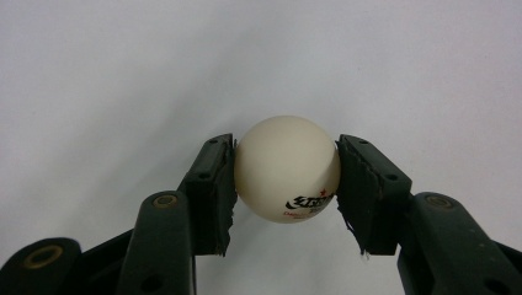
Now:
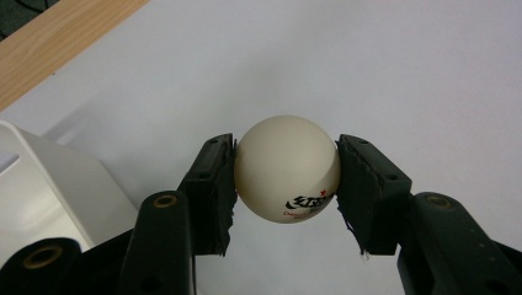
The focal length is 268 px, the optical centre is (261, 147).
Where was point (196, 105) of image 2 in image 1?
[66, 111]
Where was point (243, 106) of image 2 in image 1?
[141, 107]
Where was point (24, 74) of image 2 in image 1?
out of view
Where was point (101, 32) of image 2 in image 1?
out of view
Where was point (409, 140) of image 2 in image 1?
[402, 145]
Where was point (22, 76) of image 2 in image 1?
out of view
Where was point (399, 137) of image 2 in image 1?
[387, 140]
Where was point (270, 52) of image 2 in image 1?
[179, 13]
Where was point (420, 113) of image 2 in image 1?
[419, 100]
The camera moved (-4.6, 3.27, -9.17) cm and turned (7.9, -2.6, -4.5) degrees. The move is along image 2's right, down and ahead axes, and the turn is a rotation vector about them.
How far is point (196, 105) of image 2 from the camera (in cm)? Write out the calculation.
In image 1: (66, 111)
Lens distortion: small
Corrected for the turn = (66, 111) rotated by (-7.9, 2.6, 4.5) degrees = (88, 135)
Disparity in x = 88 − 196 = -108 px
Pixels from centre = 88 − 261 = -173 px
Depth = (focal length × move right − pixels from centre × move ahead) ÷ disparity = (268 × (-4.6) − (-173) × (-9.17)) ÷ (-108) = (-1232.8 − 1586.41) ÷ (-108) = -2819.21 ÷ (-108) = 26.1 cm
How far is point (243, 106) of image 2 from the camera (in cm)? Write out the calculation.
In image 1: (141, 107)
Lens distortion: small
Corrected for the turn = (141, 107) rotated by (-7.9, 2.6, 4.5) degrees = (159, 136)
Disparity in x = 159 − 243 = -84 px
Pixels from centre = 159 − 261 = -102 px
Depth = (focal length × move right − pixels from centre × move ahead) ÷ disparity = (268 × (-4.6) − (-102) × (-9.17)) ÷ (-84) = (-1232.8 − 935.34) ÷ (-84) = -2168.14 ÷ (-84) = 25.8 cm
